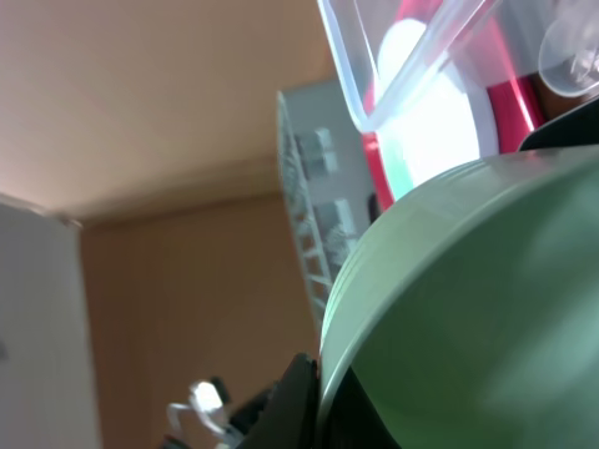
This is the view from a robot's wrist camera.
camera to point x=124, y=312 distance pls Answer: 110.3 cm or so.
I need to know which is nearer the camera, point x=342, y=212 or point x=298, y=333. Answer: It's point x=342, y=212.
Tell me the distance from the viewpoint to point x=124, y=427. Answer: 106.2 cm, roughly.
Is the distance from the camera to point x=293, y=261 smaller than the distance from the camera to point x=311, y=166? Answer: No.
